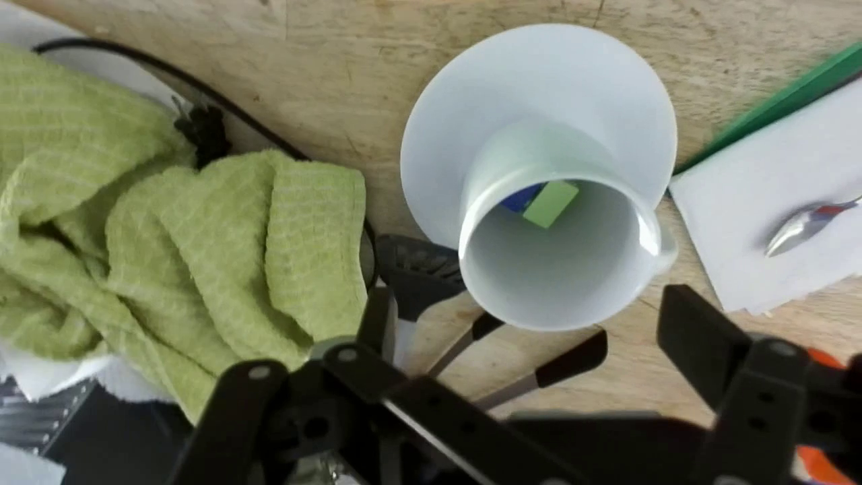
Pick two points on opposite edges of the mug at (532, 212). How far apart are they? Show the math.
Actual size ≈ 12.3 cm
Endpoints: (483, 146), (610, 316)
Apparent size = √((610 - 483)² + (316 - 146)²) = 212 px
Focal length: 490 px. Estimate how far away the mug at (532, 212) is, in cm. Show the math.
Distance from the camera = focal length × actual size / apparent size = 490 × 12.3 / 212 = 28.4 cm
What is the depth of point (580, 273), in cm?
27.7
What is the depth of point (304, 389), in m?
0.111
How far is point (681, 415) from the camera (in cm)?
46.8
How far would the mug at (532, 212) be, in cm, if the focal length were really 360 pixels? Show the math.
Distance from the camera = focal length × actual size / apparent size = 360 × 12.3 / 212 = 20.9 cm
